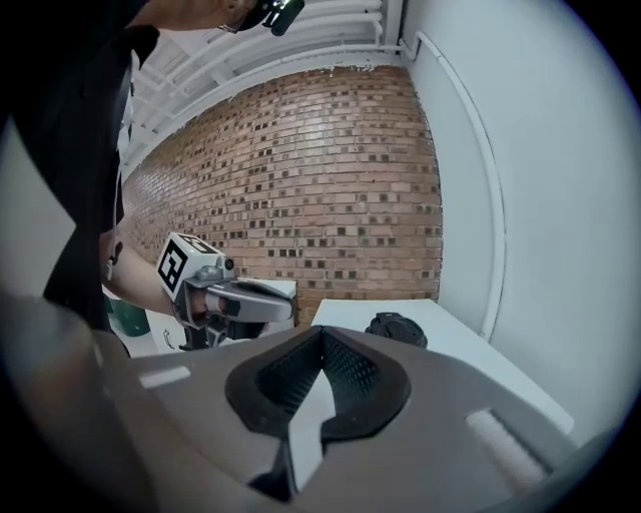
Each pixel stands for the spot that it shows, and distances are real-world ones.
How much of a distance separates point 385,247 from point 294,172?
0.676 meters

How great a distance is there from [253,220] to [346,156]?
2.235 feet

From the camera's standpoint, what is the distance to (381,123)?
2.334 feet

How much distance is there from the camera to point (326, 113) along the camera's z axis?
2.514 feet

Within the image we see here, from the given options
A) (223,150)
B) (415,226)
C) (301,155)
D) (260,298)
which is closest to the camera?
(260,298)

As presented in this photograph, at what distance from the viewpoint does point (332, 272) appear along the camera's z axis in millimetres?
837

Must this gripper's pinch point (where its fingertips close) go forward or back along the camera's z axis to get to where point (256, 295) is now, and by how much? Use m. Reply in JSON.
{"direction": "forward", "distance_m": 0.055}

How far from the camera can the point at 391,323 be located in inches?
7.44

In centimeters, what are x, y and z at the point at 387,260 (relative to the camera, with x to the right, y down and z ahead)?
(34.6, 3.0, 77.4)

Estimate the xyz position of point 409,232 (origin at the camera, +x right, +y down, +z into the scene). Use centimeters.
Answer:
(46.3, -11.4, 74.1)

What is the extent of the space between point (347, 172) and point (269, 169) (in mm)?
486

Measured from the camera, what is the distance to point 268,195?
876mm

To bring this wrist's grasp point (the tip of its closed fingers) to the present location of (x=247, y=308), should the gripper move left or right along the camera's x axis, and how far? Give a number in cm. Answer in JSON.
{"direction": "left", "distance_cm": 7.3}

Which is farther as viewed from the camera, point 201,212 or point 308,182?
point 201,212

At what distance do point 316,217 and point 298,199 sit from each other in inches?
6.06

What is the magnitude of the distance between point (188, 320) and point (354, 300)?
0.788m

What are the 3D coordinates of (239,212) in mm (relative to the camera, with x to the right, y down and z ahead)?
(-555, -279, 926)

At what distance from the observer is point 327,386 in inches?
10.73

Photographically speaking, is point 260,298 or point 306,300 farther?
point 306,300

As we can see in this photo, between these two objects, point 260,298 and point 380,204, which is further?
point 380,204

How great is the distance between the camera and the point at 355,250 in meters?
0.803

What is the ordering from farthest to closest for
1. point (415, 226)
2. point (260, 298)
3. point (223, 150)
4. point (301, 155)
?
point (223, 150) > point (301, 155) > point (415, 226) > point (260, 298)

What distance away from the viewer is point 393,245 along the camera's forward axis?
0.763 metres

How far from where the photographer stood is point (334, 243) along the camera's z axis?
0.822 m

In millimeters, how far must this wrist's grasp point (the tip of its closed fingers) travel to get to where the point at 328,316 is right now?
552

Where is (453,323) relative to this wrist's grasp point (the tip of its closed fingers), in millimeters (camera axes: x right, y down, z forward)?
(522, 218, 349)
